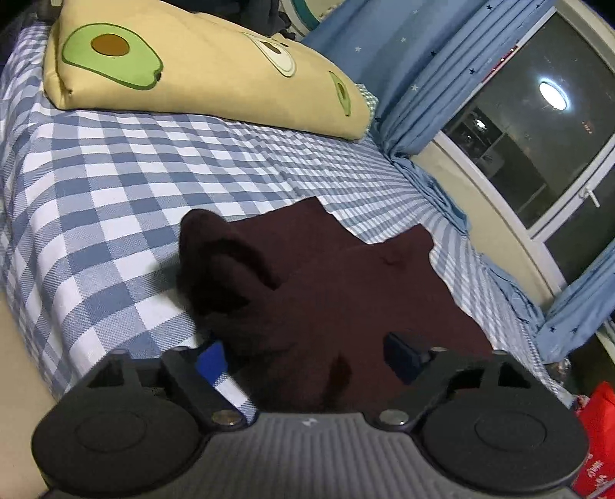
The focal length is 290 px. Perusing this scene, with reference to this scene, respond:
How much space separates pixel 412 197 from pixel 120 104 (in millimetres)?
937

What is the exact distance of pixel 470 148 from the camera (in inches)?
51.41

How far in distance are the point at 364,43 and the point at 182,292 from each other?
5.412 feet

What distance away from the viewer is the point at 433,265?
0.557 m

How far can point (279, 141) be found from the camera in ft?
1.484

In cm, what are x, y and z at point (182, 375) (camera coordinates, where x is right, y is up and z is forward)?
(-4.0, -3.4, 7.8)

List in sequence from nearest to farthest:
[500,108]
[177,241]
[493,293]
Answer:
[177,241]
[493,293]
[500,108]

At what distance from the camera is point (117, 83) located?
19.0 centimetres

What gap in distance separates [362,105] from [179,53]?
0.678m

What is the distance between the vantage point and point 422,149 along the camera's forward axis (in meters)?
1.282

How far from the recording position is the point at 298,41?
4.079 ft

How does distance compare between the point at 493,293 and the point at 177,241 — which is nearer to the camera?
the point at 177,241

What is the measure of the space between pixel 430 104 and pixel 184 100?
120.0 centimetres

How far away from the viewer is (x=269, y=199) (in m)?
0.300

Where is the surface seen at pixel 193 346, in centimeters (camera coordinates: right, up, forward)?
(-6.2, -4.3, 14.0)

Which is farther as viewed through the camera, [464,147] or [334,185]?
[464,147]

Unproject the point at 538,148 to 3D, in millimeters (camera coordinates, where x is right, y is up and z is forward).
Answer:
(1292, 666, 1121)

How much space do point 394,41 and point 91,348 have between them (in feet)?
5.502

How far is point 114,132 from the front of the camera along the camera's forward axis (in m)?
0.197

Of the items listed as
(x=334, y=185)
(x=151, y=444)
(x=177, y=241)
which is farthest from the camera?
(x=334, y=185)

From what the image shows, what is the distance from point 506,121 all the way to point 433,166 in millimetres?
563

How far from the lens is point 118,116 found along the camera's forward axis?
0.216m

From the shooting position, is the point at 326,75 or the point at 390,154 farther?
the point at 390,154
